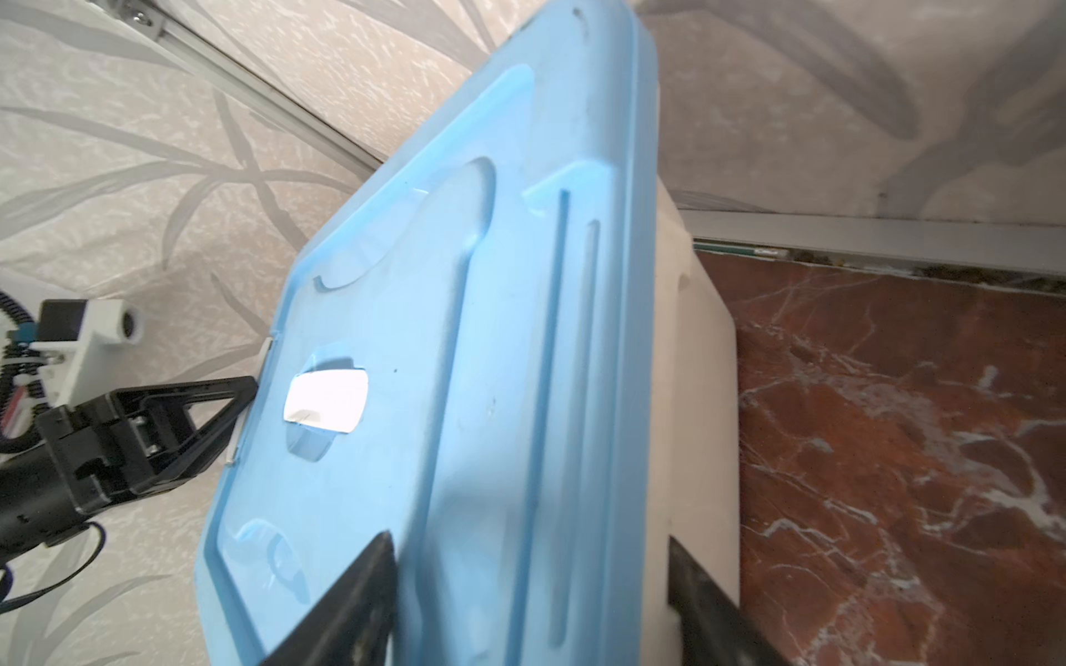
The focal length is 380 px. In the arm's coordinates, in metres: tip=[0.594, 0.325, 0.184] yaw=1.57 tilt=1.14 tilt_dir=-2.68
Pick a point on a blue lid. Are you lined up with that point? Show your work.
Blue lid: pixel (472, 283)
Going straight down, the gripper lands at: (514, 550)
Error right in the image ≈ -0.001 m
Error up in the image ≈ 0.067 m
Image right, in the arm's axes = (cos(yaw), sin(yaw)) = (cos(1.57), sin(1.57)) = (0.001, 1.000)
Image up, in the arm's axes = (-sin(yaw), cos(yaw)) = (-1.000, 0.001)
Move = error right * image right + error up * image up = -0.001 * (0.001, 1.000) + 0.067 * (-1.000, 0.001) = (-0.067, -0.001) m
Target = tip + move = (0.594, 0.325) + (-0.067, -0.001) = (0.527, 0.324) m
Length of the move = sqrt((-0.067)^2 + (-0.001)^2) = 0.067 m
Lined up (within 0.02 m)? 0.067 >= 0.02, so no
